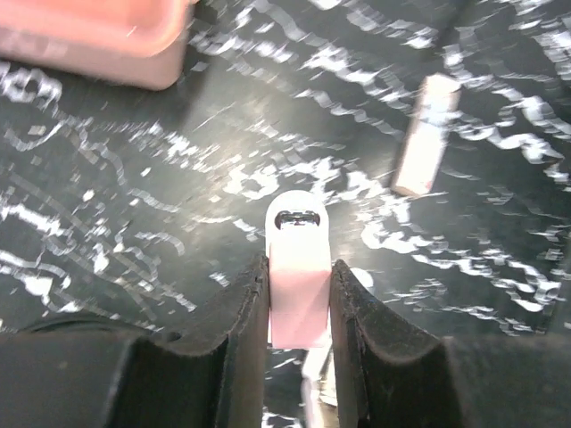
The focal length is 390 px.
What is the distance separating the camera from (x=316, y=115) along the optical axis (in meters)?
0.354

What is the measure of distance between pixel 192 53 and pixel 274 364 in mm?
281

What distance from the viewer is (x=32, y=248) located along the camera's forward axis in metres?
0.314

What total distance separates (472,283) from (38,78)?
42.6 centimetres

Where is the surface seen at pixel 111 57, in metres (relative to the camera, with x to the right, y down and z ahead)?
(-0.116, -0.105, 0.263)

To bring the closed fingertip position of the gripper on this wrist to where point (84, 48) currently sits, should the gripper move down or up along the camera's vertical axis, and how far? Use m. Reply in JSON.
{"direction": "up", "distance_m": 0.128}

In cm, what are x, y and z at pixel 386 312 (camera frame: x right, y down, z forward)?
(2.4, 2.3, 8.9)

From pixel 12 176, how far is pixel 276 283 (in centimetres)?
28.6

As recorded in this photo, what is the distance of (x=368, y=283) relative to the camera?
35.3 cm

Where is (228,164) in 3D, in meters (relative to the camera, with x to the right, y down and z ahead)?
(-0.049, -0.043, 0.340)

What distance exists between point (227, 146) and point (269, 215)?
0.192m

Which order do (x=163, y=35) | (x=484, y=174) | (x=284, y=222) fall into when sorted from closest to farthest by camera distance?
(x=284, y=222) < (x=163, y=35) < (x=484, y=174)

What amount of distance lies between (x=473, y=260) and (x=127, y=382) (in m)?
0.391

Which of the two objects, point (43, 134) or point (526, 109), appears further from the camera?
point (526, 109)

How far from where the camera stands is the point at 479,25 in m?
0.384

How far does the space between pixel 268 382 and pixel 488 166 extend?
0.297 meters

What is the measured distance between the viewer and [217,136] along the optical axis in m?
0.340

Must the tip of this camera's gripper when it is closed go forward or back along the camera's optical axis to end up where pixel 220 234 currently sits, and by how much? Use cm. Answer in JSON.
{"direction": "forward", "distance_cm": 18.7}

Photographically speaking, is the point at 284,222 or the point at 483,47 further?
the point at 483,47

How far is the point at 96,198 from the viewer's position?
323mm

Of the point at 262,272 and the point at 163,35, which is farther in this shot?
the point at 163,35

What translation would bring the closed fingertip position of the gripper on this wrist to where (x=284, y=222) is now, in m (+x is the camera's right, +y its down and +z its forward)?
(-0.006, -0.015, 0.018)

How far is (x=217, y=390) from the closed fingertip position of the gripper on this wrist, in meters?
0.093

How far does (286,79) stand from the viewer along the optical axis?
351mm

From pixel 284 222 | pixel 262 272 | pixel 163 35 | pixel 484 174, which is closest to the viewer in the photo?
pixel 262 272

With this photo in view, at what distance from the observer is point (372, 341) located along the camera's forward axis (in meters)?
0.069

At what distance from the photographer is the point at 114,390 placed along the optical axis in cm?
3.4
